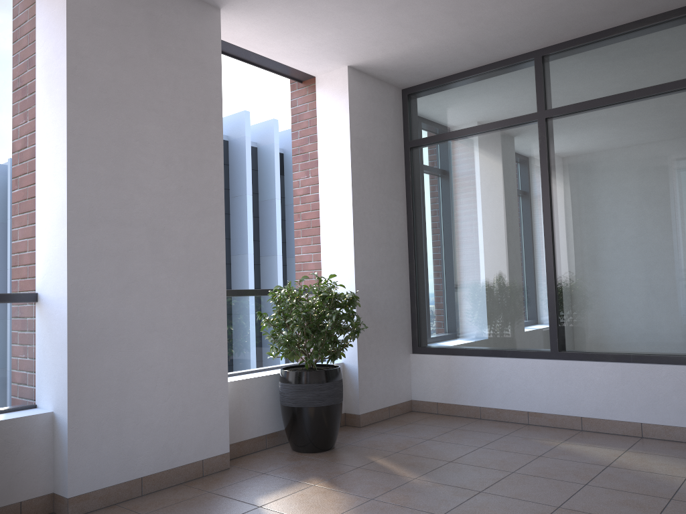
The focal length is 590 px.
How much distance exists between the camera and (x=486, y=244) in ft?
16.0

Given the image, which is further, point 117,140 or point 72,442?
point 117,140

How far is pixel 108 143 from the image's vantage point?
3158 millimetres

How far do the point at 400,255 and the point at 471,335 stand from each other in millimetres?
926

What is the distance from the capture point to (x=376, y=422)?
4.81 metres

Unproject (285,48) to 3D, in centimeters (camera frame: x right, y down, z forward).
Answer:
(-43, -156, 446)

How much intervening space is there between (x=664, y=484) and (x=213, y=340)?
102 inches

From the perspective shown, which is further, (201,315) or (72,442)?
(201,315)

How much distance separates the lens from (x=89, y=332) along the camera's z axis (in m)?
3.01

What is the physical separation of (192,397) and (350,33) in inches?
106

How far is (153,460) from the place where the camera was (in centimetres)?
324

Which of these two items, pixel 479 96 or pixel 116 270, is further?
pixel 479 96

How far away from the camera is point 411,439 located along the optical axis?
422 centimetres

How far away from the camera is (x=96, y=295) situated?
305 centimetres

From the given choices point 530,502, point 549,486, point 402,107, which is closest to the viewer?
point 530,502

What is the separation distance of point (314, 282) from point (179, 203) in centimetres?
175

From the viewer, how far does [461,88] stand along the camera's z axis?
5073 millimetres

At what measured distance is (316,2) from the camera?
3.77 metres

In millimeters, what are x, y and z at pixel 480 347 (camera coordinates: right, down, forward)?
(1133, 742, 4890)

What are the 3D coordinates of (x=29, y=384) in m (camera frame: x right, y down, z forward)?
(-1.64, 0.67, 3.10)

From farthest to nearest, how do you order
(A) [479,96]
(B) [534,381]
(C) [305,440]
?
(A) [479,96] > (B) [534,381] > (C) [305,440]

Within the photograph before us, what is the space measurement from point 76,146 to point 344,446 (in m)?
2.55

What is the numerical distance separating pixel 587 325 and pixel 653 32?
211 cm
